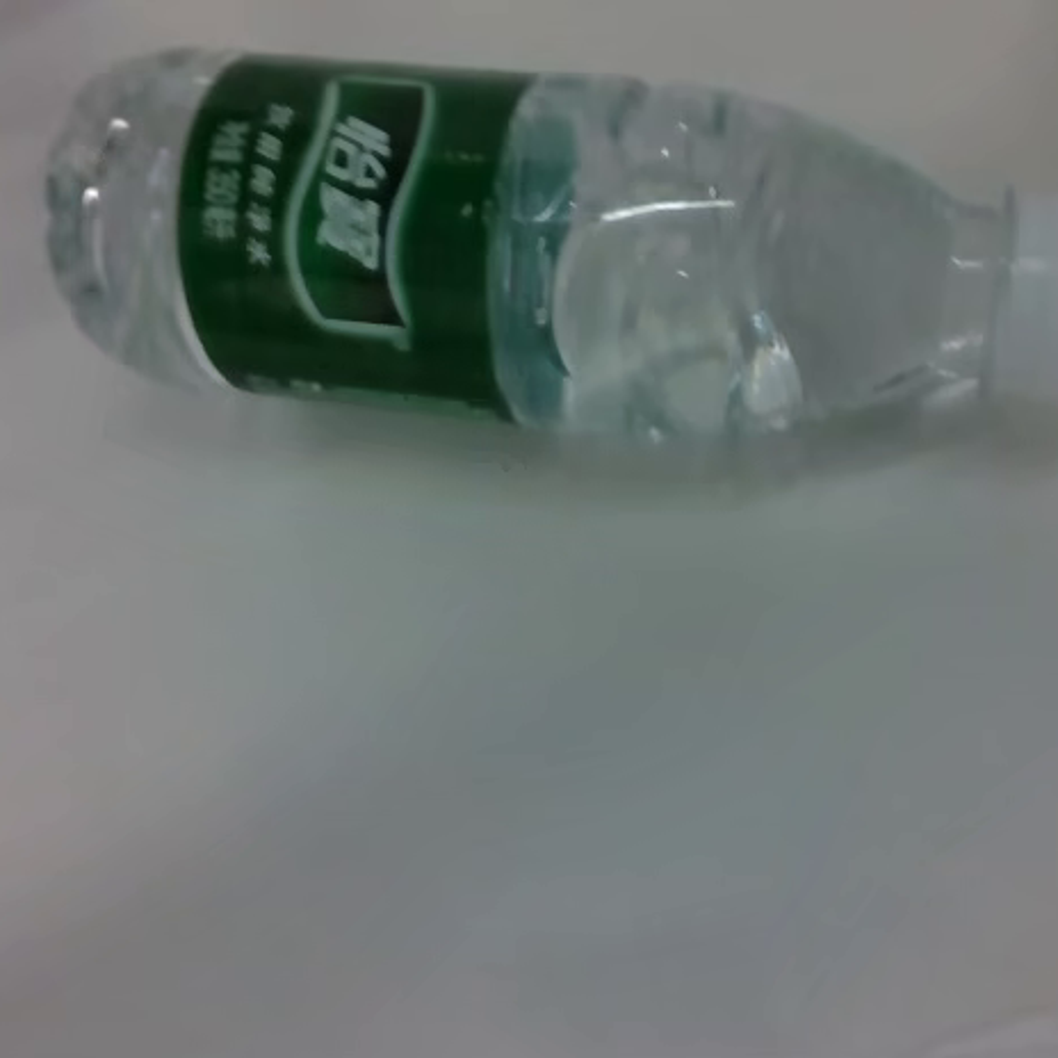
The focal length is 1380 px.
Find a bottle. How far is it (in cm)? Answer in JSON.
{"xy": [555, 251], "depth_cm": 21.4}
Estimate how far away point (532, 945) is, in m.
0.22
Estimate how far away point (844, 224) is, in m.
0.22
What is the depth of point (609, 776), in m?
0.23
